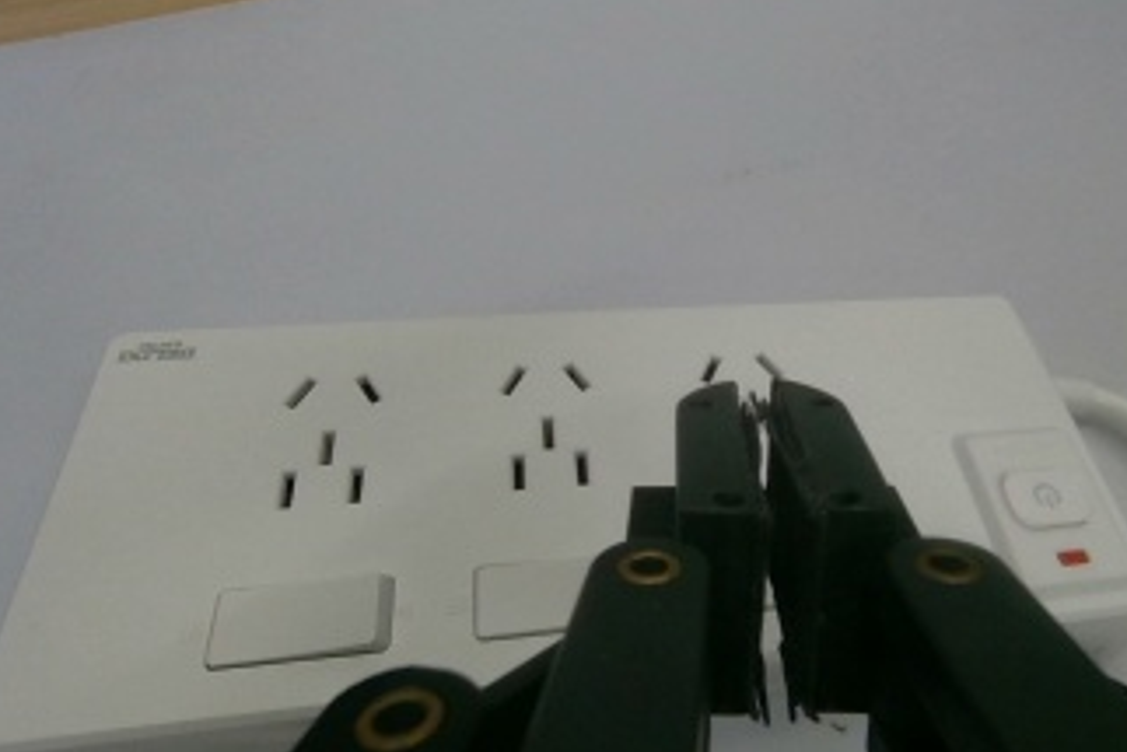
Does the switch seen at (281,620) measure less than 26 millimeters from side to side? Answer yes or no.
Answer:
yes
I need the length of the switch seen at (281,620). (in mm)
Answer:
30
